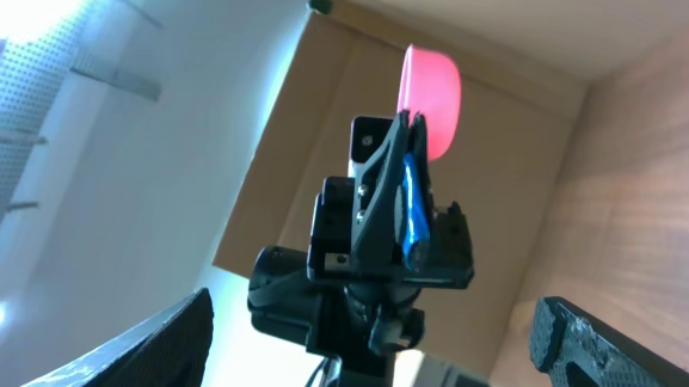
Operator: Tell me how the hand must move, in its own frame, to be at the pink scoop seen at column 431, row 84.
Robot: 2.9 centimetres right, then 2.6 centimetres up, then 14.3 centimetres forward
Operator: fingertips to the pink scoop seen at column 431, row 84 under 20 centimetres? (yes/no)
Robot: yes
